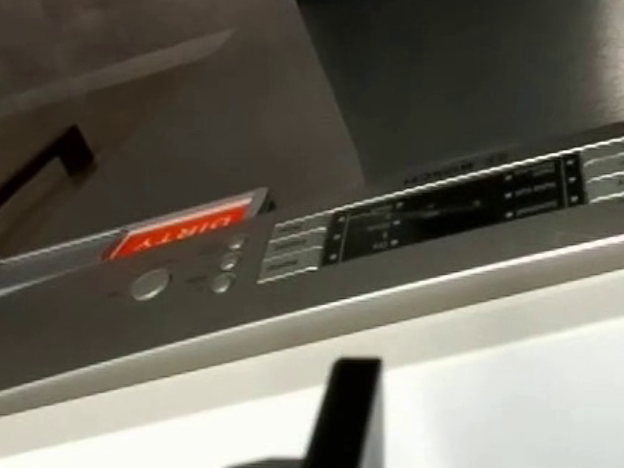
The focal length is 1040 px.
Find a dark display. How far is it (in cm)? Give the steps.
Pixel: (529, 190)
Opposite edges: (327, 238), (581, 178)
Size in the image = √((581 − 327)² + (238 − 178)²) = 261 px
Actual size ≈ 11.8 cm
Distance from the camera = focal length × actual size / size in the image = 1040 × 11.8 / 261 = 47.0 cm
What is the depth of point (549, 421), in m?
0.400
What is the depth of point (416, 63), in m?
0.735
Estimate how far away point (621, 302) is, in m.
0.383
